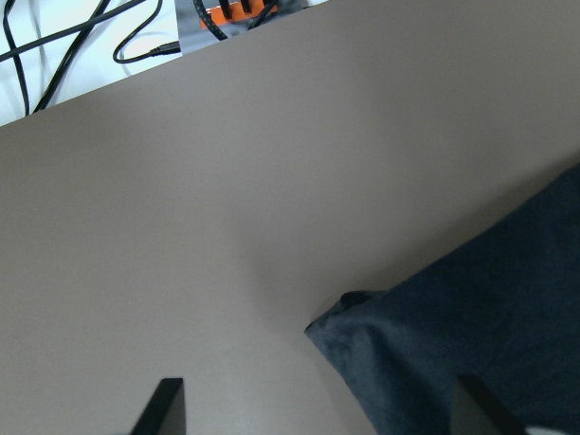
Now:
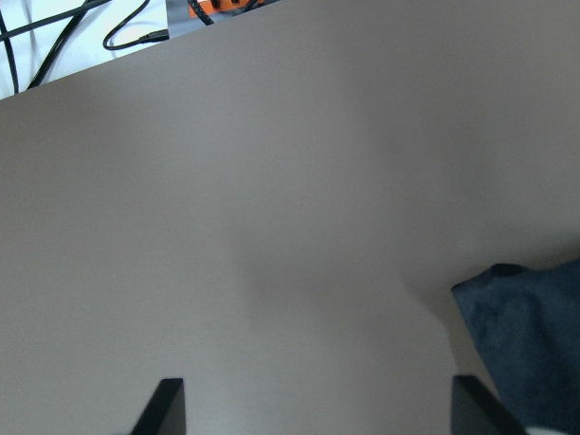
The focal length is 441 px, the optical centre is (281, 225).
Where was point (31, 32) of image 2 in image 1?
[40, 47]
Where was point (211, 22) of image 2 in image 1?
[224, 36]
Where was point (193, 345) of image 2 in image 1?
[213, 376]
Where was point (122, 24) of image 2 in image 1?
[132, 35]
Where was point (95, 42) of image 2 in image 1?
[104, 54]
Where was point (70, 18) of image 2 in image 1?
[78, 32]
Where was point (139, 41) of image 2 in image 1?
[150, 54]
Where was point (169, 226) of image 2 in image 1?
[185, 253]
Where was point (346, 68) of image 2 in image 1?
[365, 84]
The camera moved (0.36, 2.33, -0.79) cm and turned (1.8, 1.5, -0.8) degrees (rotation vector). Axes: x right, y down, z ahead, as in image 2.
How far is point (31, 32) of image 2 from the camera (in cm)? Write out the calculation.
Match in image 1: (40, 47)
Lens distortion: small
Corrected for the turn = (40, 47) rotated by (-1.8, -1.5, 0.8) degrees = (30, 57)
Shift in y = 57 - 32 = 25 px
Pixels from centre = 57 - 225 = -168 px
Depth = (focal length × move down - pixels from centre × move ahead) / shift = (441 × 2.33 - (-168) × (-0.79)) / 25 = (1027.53 - 132.72) / 25 = 894.81 / 25 = 35.8 cm
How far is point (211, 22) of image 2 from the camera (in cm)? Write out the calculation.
Match in image 1: (224, 36)
Lens distortion: small
Corrected for the turn = (224, 36) rotated by (-1.8, -1.5, 0.8) degrees = (216, 51)
Shift in y = 51 - 22 = 29 px
Pixels from centre = 51 - 225 = -174 px
Depth = (focal length × move down - pixels from centre × move ahead) / shift = (441 × 2.33 - (-174) × (-0.79)) / 29 = (1027.53 - 137.46) / 29 = 890.07 / 29 = 30.7 cm
